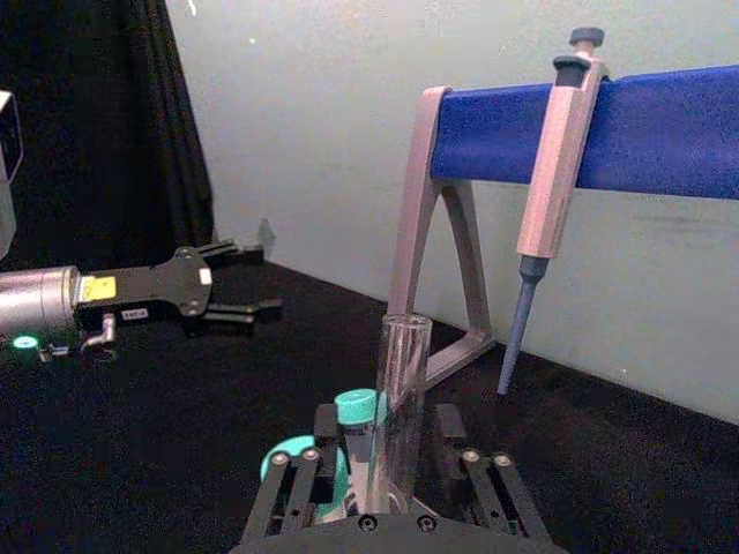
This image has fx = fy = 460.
When point (x=564, y=411) and point (x=278, y=82) are compared by camera distance, the farther is point (x=278, y=82).
When point (x=678, y=238) and point (x=58, y=253) are compared by camera distance, the farther is point (x=58, y=253).
When point (x=66, y=391) and point (x=24, y=281) are compared by camera distance, the farther is point (x=66, y=391).
Point (x=642, y=236) sits 380mm from the camera.
Point (x=24, y=281) and point (x=564, y=411) sit about 436mm from each other.
The distance separating point (x=278, y=82) and point (x=642, y=236) is roughly 542mm.
